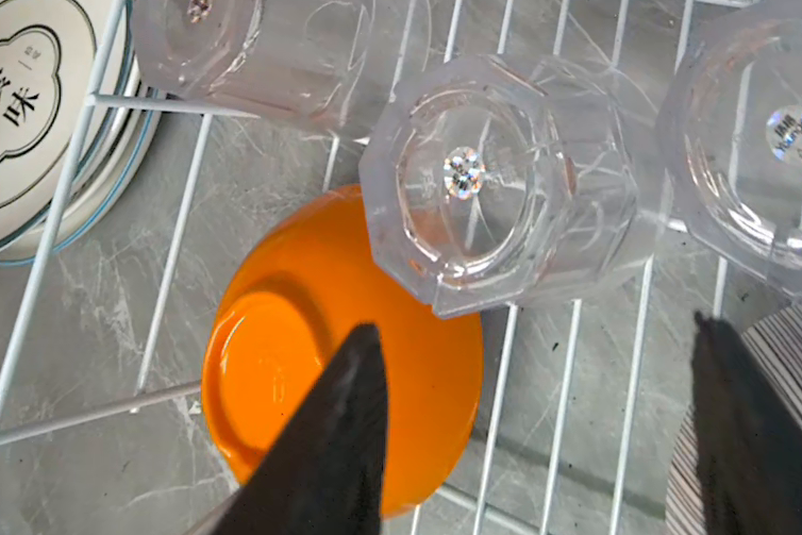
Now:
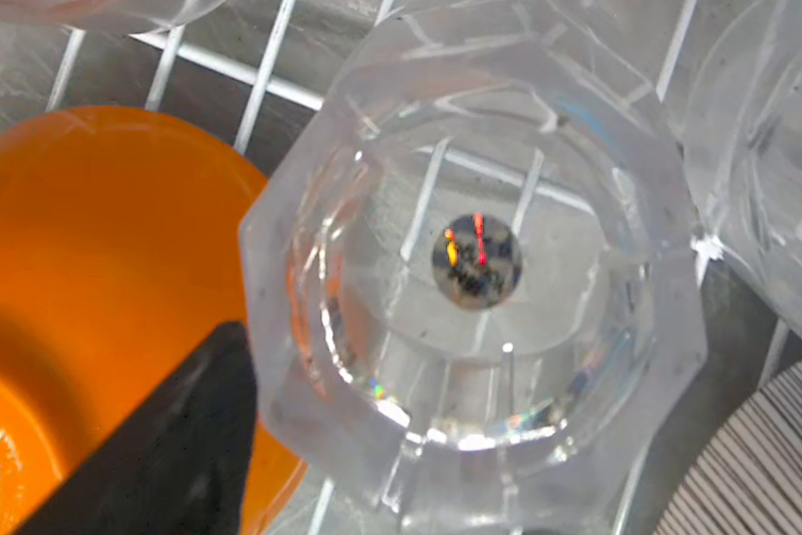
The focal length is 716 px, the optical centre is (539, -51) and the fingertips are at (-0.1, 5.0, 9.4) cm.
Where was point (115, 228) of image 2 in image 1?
[348, 237]
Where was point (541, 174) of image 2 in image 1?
[492, 125]
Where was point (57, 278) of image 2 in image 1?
[320, 261]
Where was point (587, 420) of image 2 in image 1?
[516, 244]
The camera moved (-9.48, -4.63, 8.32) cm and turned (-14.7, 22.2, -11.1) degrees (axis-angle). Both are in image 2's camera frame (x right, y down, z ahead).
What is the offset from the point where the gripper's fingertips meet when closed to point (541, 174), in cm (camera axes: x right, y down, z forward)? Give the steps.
Match in image 1: (492, 125)
Lens distortion: small
With the camera's turn undone = (492, 125) rotated by (14.7, -22.2, 11.1) degrees = (178, -96)
Parallax in x = 178 - 541 = -363 px
Pixels from centre = 178 - 539 = -361 px
Depth = (focal length · move right - pixels from centre · move ahead) / parallax = (716 · (-9.48) - (-361) · 8.32) / (-363) = (-6787.68 - (-3003.52)) / (-363) = -3784.16 / (-363) = 10.4 cm
Right of the camera ≈ 0.0 cm
Down from the camera ≈ 3.1 cm
Offset = (right, down, depth) - fingertips = (0.0, 3.1, 10.4) - (-0.1, 5.0, 9.4) = (0.1, -1.9, 1.0) cm
Is that point where the fingertips would close? no
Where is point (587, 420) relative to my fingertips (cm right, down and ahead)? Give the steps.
Match in image 1: (516, 244)
Lens distortion: small
With the camera's turn undone = (516, 244) rotated by (14.7, -22.2, 11.1) degrees = (189, 26)
Parallax in x = 189 - 587 = -398 px
Pixels from centre = 189 - 539 = -350 px
Depth = (focal length · move right - pixels from centre · move ahead) / parallax = (716 · (-9.48) - (-350) · 8.32) / (-398) = (-6787.68 - (-2912)) / (-398) = -3875.68 / (-398) = 9.7 cm
Right of the camera ≈ 0.7 cm
Down from the camera ≈ 6.0 cm
Offset = (right, down, depth) - fingertips = (0.7, 6.0, 9.7) - (-0.1, 5.0, 9.4) = (0.8, 1.0, 0.3) cm
Is that point where the fingertips would close? maybe
